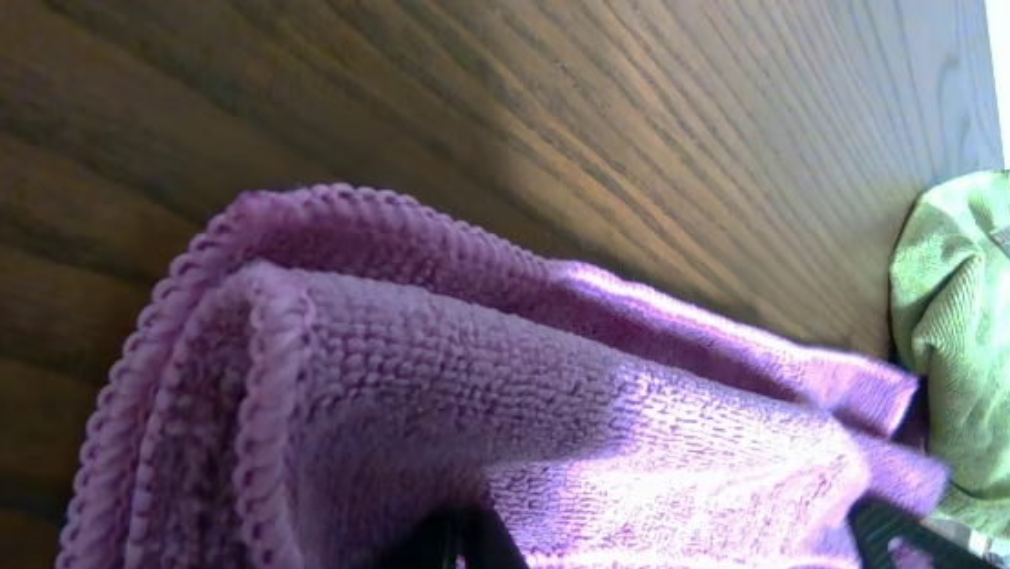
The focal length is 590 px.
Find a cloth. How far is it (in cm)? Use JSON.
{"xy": [963, 261], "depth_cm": 28.3}
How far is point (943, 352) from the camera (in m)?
0.29
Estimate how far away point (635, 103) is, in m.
0.12
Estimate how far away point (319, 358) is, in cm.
6.5
